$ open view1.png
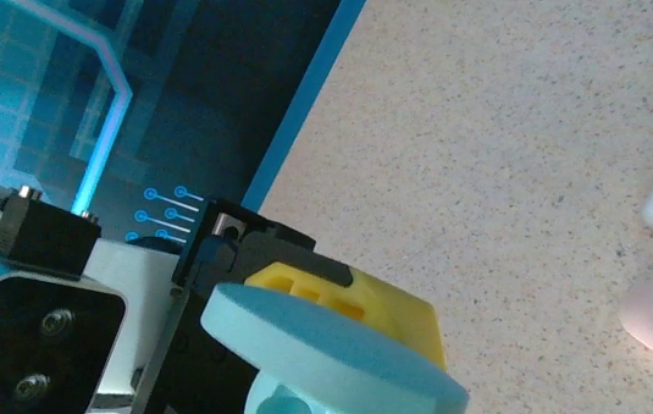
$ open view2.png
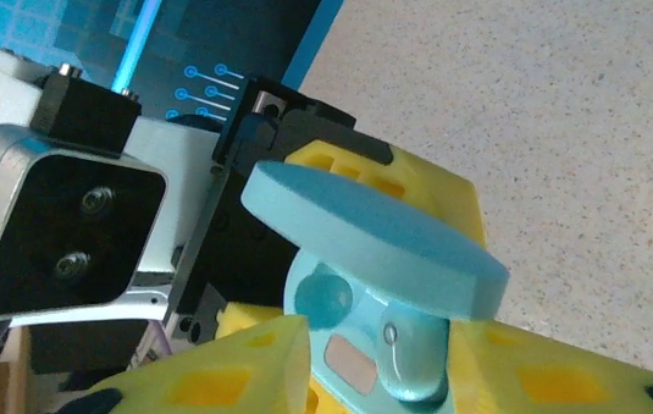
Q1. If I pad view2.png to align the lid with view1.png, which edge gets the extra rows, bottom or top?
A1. top

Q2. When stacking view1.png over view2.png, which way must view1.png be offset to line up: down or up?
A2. up

